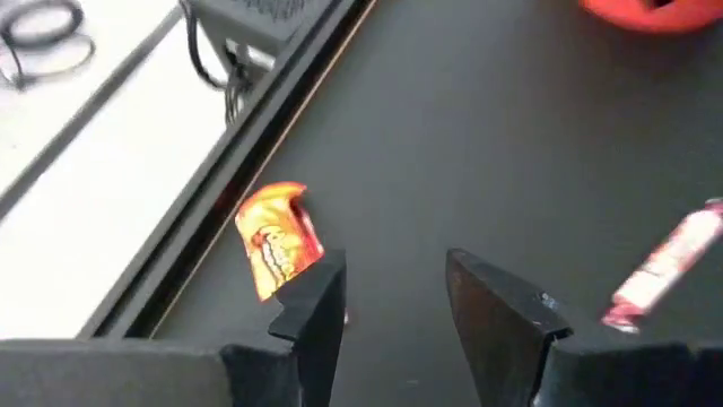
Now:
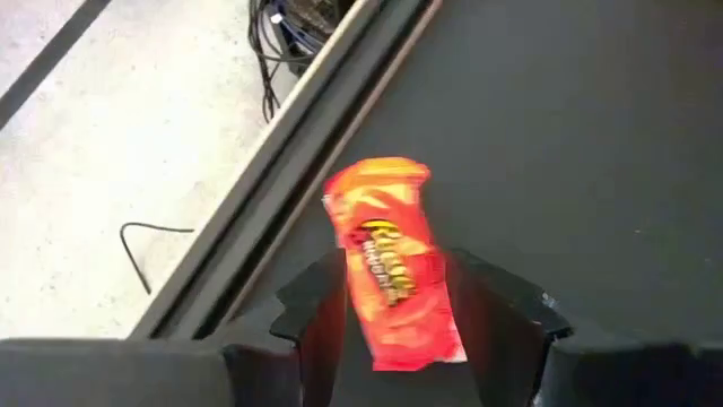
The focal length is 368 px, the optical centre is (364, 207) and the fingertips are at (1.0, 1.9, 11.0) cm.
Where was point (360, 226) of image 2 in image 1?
[259, 233]
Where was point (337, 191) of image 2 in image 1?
[243, 211]
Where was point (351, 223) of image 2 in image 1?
[253, 231]
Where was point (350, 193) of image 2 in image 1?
[251, 211]
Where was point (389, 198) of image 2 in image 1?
[275, 210]
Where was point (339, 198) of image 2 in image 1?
[244, 215]
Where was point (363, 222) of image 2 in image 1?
[260, 229]
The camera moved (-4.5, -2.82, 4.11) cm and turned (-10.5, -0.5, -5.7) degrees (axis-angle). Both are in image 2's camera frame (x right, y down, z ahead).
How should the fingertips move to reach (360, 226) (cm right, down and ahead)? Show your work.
Match in image 1: (259, 233)
Lens distortion: small
Without the rotation = (259, 233) rotated by (10.5, 0.5, 5.7) degrees = (263, 155)
Parallax in x = 263 - 360 = -97 px
Pixels from centre = 263 - 364 = -101 px
Depth = (focal length × move right - pixels from centre × move ahead) / parallax = (368 × (-4.5) - (-101) × 4.11) / (-97) = (-1656 - (-415.11)) / (-97) = -1240.89 / (-97) = 12.8 cm
Right of the camera = (x - centre x) × depth / focal length = (360 - 364) × 12.8 / 368 = -0.1 cm
Down from the camera = (y - centre y) × depth / focal length = (226 - 207) × 12.8 / 368 = 0.7 cm
From the fingertips = (right, down, depth) - fingertips = (-0.1, 0.7, 12.8) - (1.0, 1.9, 11.0) = (-1.1, -1.2, 1.8) cm
Would the fingertips close on that exact spot? no
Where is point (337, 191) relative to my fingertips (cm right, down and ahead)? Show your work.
Match in image 1: (243, 211)
Lens distortion: small
Without the rotation = (243, 211) rotated by (10.5, 0.5, 5.7) degrees = (248, 131)
Parallax in x = 248 - 337 = -89 px
Pixels from centre = 248 - 364 = -116 px
Depth = (focal length × move right - pixels from centre × move ahead) / parallax = (368 × (-4.5) - (-116) × 4.11) / (-89) = (-1656 - (-476.76)) / (-89) = -1179.24 / (-89) = 13.2 cm
Right of the camera = (x - centre x) × depth / focal length = (337 - 364) × 13.2 / 368 = -1.0 cm
Down from the camera = (y - centre y) × depth / focal length = (191 - 207) × 13.2 / 368 = -0.6 cm
From the fingertips = (right, down, depth) - fingertips = (-1.0, -0.6, 13.2) - (1.0, 1.9, 11.0) = (-2.0, -2.5, 2.2) cm
Would the fingertips close on that exact spot? no
